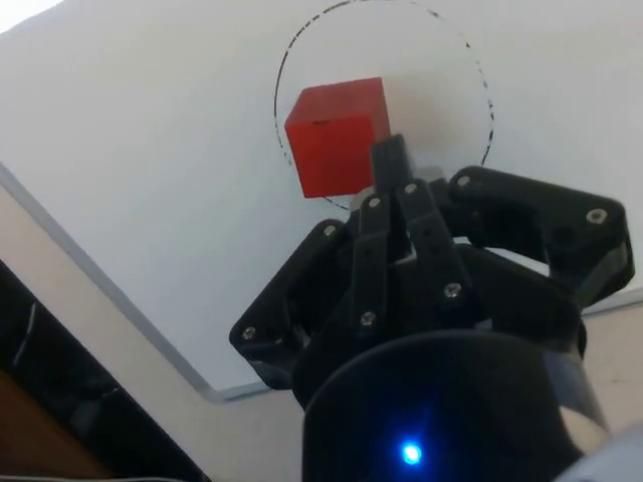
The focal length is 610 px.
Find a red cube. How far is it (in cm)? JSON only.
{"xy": [336, 121], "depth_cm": 32.2}
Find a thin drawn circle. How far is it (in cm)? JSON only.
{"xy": [308, 24], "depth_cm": 35.0}
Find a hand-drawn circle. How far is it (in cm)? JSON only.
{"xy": [340, 39], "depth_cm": 35.1}
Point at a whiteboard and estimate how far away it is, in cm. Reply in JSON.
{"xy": [146, 107], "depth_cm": 40.6}
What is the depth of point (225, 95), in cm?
38.8
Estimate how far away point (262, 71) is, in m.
0.37
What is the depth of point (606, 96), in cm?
34.3
